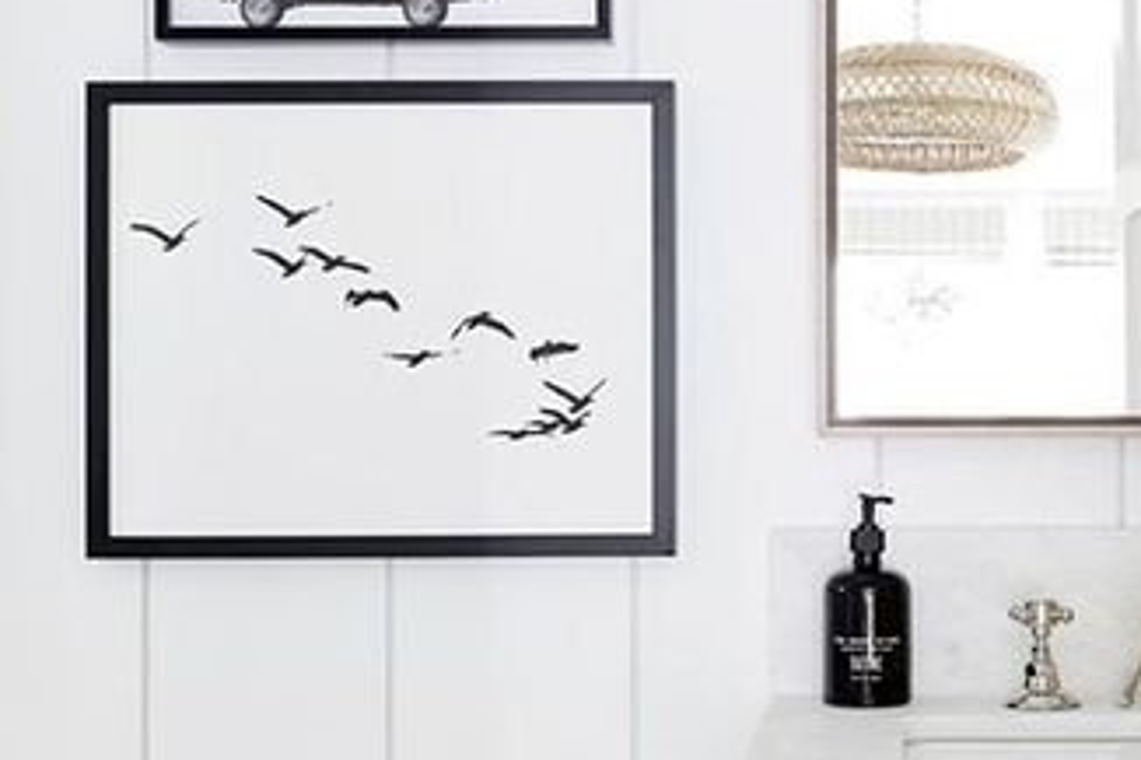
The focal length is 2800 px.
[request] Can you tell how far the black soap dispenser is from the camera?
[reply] 265 cm
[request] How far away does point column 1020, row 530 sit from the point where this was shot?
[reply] 273 cm
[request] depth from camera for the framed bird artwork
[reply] 272 cm
